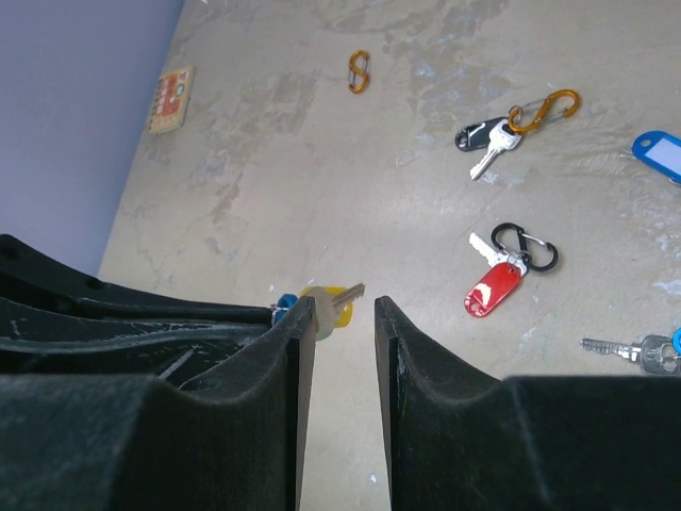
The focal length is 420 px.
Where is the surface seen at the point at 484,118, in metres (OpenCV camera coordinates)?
(0.115, -0.120, 0.350)

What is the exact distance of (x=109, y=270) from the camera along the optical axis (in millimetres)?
672

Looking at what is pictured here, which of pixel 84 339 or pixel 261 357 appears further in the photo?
pixel 84 339

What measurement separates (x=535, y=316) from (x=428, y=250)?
3.94 inches

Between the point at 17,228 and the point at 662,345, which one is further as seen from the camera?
the point at 17,228

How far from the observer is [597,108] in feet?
0.984

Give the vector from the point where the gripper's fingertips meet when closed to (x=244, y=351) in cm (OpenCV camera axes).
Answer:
(-2.2, 0.5, -5.5)

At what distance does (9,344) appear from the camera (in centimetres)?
14.1

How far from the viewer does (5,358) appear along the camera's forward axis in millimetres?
147

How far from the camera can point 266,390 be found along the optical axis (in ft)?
0.227

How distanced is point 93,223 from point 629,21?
0.765m

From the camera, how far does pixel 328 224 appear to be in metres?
0.423

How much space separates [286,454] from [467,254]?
10.82 inches

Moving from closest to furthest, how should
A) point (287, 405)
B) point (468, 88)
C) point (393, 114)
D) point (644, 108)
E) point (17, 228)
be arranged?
point (287, 405) < point (644, 108) < point (468, 88) < point (393, 114) < point (17, 228)

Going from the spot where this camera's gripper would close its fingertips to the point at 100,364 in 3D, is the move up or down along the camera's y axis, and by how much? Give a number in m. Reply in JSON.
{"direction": "down", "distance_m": 0.025}

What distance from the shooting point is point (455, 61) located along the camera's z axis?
38.0 centimetres

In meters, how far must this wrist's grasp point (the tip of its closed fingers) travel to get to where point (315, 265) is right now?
0.273

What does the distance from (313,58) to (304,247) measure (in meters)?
0.237

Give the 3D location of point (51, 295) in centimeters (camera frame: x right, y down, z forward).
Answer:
(-11.8, 1.4, 16.5)

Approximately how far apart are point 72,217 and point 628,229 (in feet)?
2.490

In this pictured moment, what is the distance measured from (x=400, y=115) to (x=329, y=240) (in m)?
0.139

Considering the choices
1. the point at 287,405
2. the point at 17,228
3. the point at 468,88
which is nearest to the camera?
the point at 287,405

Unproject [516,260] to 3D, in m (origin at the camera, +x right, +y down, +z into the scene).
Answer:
(0.125, -0.001, 0.307)

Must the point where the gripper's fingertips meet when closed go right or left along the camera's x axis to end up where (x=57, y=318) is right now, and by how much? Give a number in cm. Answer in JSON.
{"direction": "left", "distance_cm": 10.8}

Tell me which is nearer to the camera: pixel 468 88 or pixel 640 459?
pixel 640 459

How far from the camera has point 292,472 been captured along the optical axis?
8.9 centimetres

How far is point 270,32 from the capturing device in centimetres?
56.1
